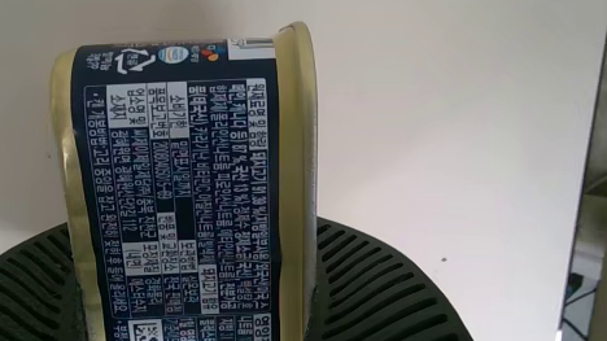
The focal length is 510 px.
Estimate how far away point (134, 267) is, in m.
0.098
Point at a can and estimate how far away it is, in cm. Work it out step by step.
Pixel: (178, 323)
Edge pixels: (71, 246), (315, 221)
Apparent span = sqrt((315 - 71)^2 + (246 - 221)^2) = 245 px
Physical span ≈ 4.6 cm
Distance = focal length * physical span / apparent span = 510 * 4.6 / 245 = 9.6 cm
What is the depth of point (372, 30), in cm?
17.8
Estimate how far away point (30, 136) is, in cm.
15.4
